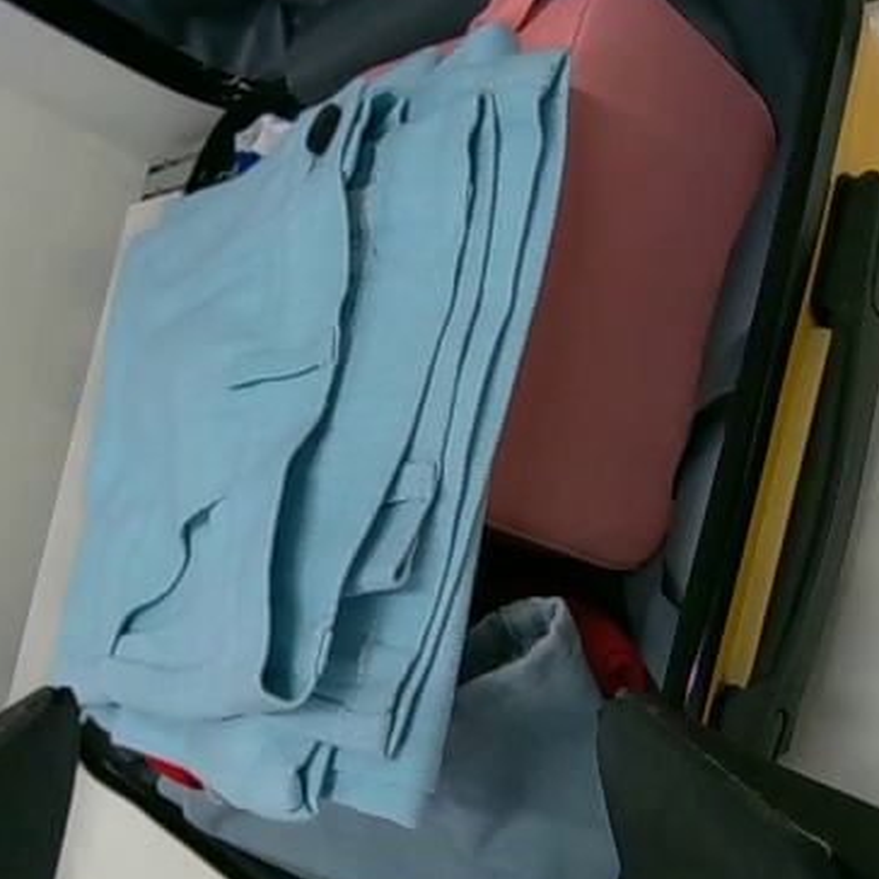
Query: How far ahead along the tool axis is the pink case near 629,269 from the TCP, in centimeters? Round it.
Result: 21 centimeters
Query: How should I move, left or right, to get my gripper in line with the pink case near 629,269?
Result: Right
